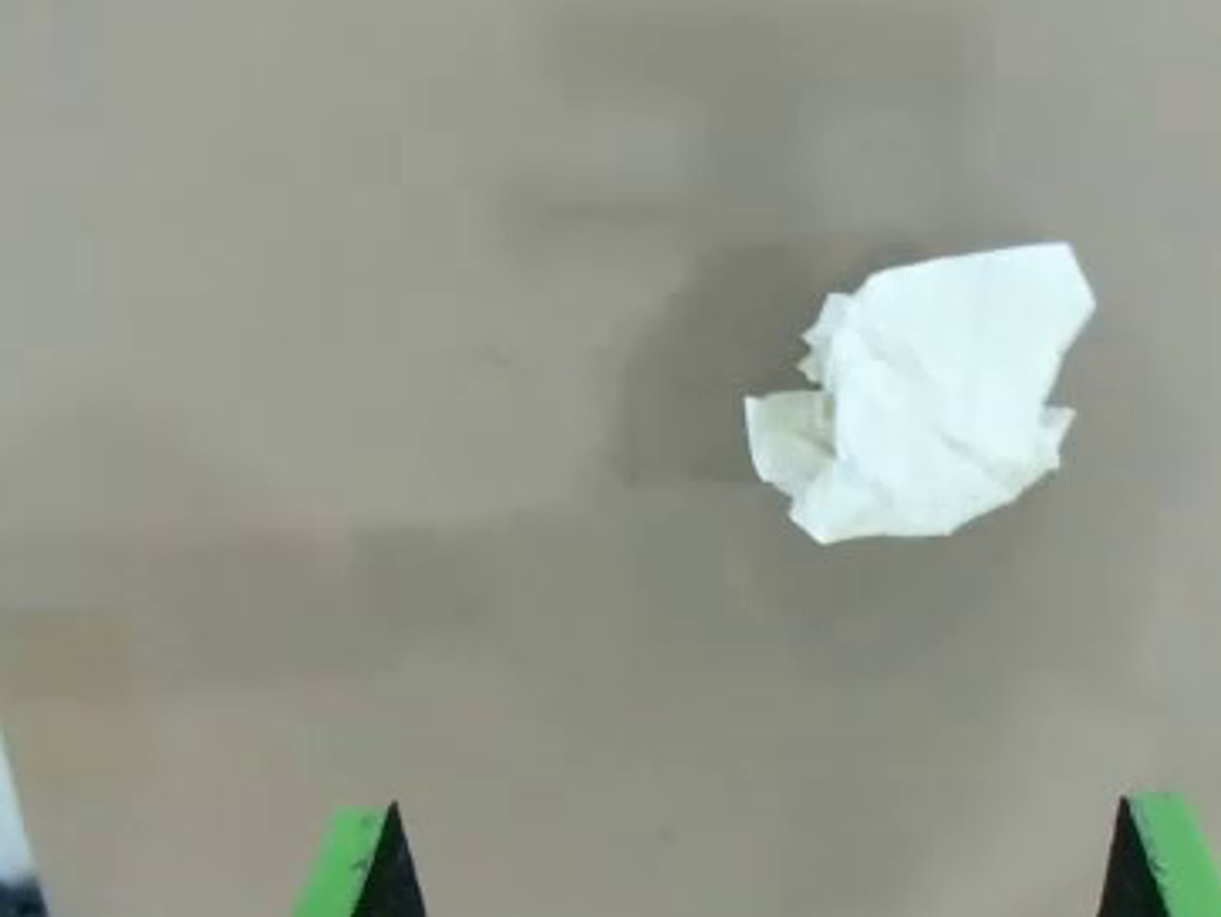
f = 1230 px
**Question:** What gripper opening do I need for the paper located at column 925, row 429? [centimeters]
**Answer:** 5.5 cm

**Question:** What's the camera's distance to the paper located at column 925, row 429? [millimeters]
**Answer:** 203 mm

